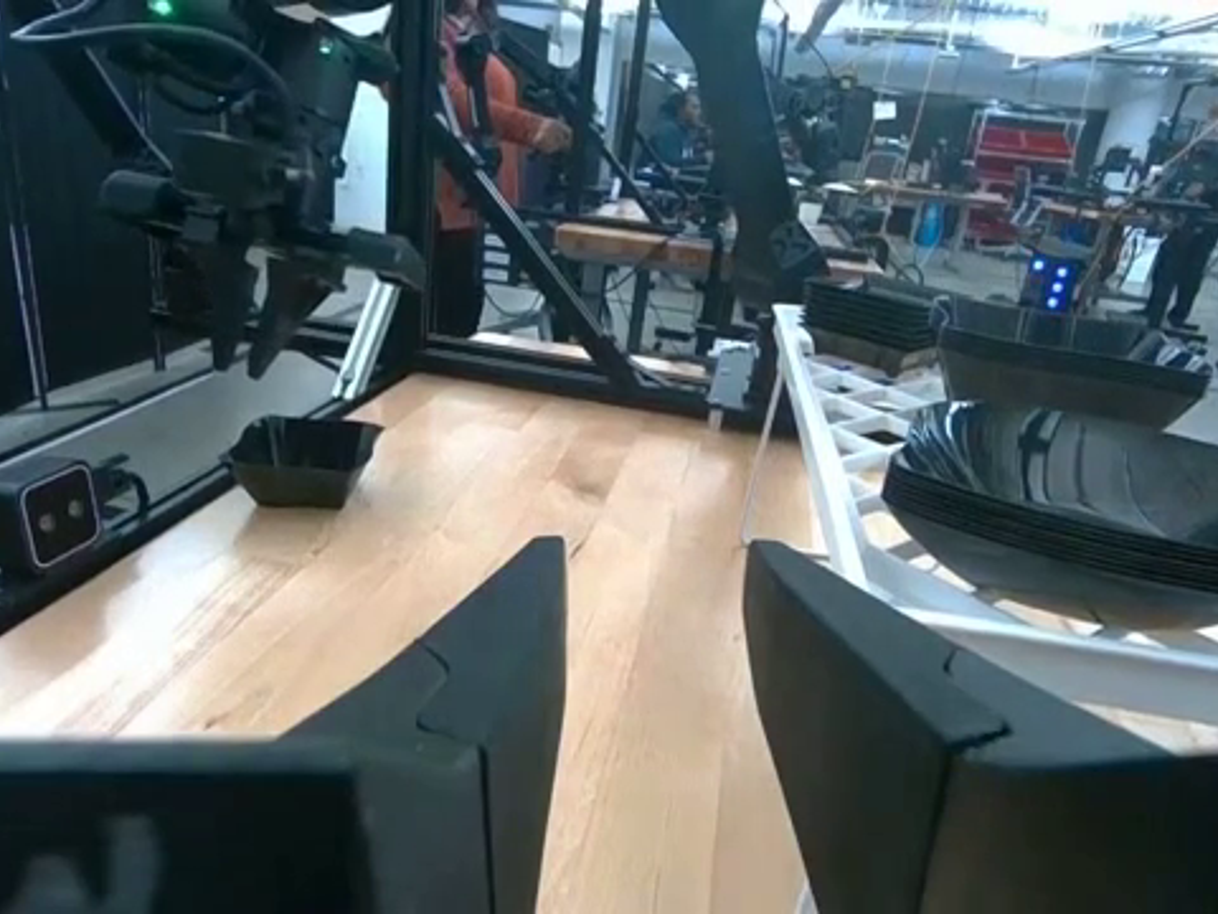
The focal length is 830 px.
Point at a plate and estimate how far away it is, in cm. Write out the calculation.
Pixel: (308, 458)
Edges: (229, 459), (364, 464)
Apparent size = sqrt((364 - 229)^2 + (464 - 459)^2) = 135 px
Physical size ≈ 8.3 cm
Depth = focal length * physical size / apparent size = 830 * 8.3 / 135 = 51.0 cm
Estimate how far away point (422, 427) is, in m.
0.673
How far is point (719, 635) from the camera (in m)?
0.435
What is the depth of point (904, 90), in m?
4.056
